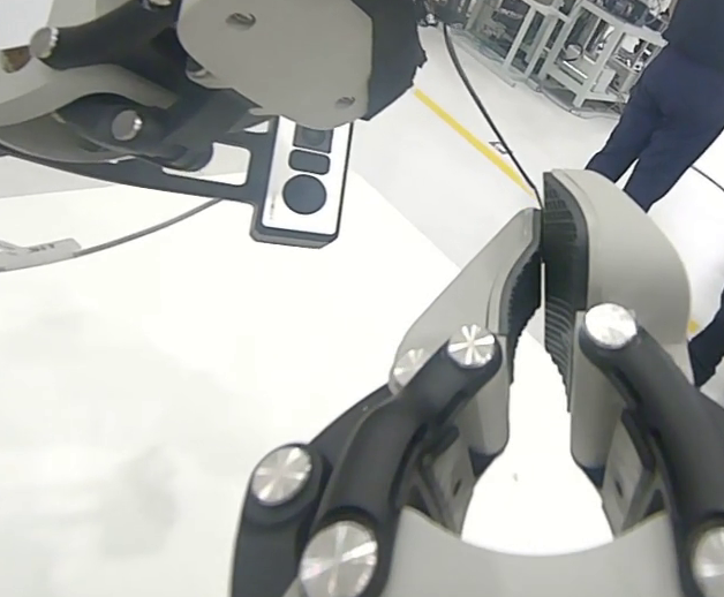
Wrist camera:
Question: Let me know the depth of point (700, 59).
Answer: 4.6 feet.

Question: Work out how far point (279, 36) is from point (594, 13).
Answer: 13.3 feet.

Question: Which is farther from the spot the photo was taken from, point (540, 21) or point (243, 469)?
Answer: Point (540, 21).

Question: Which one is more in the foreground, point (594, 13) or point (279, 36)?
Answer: Point (279, 36).

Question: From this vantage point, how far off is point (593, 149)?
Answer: 10.5 feet.

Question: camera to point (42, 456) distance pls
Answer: 1.6 feet.

